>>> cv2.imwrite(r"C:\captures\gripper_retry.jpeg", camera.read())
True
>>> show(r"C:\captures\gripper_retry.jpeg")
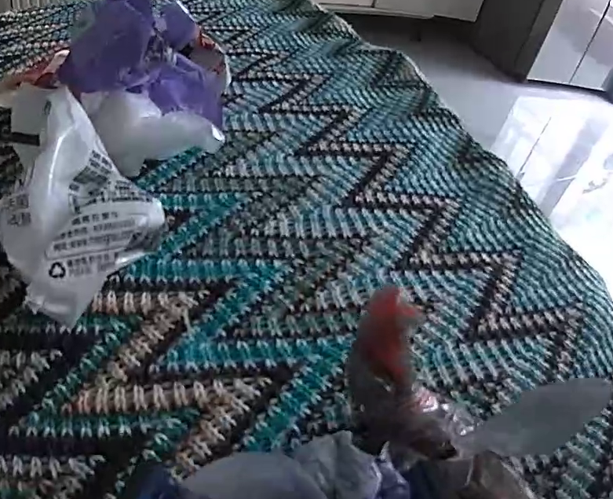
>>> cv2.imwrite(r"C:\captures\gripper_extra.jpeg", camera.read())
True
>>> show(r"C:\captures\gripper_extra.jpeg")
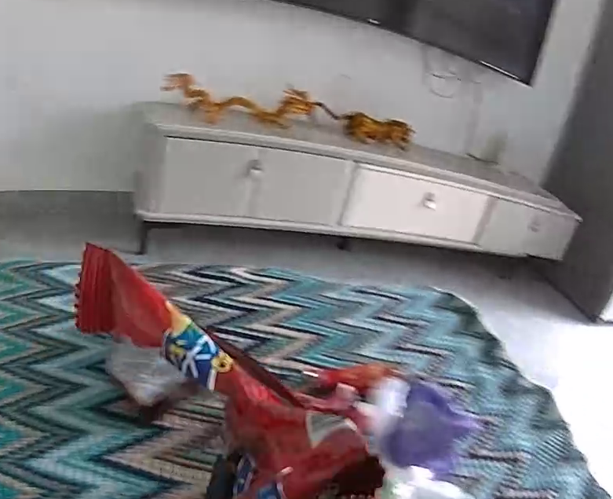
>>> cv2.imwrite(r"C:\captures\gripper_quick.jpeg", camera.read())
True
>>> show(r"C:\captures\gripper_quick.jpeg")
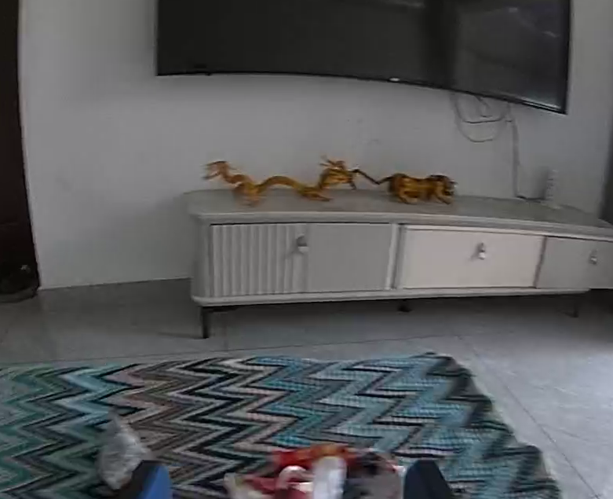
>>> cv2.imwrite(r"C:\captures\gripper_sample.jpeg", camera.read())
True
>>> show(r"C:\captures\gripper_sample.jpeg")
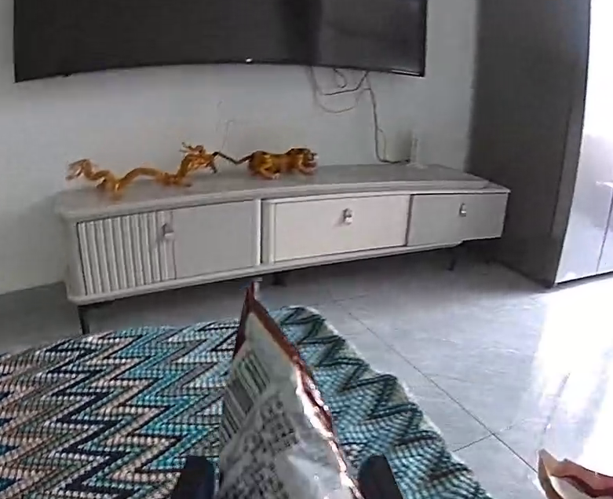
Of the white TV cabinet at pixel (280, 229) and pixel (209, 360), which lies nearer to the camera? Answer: pixel (209, 360)
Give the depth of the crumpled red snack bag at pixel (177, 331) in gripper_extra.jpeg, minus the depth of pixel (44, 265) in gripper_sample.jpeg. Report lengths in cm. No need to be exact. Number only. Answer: -142
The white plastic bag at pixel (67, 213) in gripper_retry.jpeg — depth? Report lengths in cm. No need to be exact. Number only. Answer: 13
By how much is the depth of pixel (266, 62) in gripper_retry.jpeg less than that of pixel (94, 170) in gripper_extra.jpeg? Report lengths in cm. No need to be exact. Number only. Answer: 120
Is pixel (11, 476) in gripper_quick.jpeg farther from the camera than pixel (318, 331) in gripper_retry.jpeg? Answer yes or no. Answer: Yes
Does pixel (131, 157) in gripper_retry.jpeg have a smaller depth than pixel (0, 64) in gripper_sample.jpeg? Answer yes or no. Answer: Yes
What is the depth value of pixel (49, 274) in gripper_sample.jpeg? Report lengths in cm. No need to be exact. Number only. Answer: 155
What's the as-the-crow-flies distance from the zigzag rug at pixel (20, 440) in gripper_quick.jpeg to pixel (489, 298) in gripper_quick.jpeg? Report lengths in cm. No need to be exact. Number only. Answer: 184
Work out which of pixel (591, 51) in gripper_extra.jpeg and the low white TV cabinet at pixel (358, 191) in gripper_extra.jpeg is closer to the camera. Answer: low white TV cabinet at pixel (358, 191) in gripper_extra.jpeg
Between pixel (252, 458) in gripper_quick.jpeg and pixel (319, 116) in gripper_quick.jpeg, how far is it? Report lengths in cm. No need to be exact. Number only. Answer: 142
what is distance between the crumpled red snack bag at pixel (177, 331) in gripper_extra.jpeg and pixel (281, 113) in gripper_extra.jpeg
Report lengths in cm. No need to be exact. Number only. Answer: 150
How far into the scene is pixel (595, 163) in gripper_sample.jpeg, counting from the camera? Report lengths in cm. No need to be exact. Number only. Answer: 182
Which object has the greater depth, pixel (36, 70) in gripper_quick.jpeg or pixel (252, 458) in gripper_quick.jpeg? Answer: pixel (36, 70) in gripper_quick.jpeg
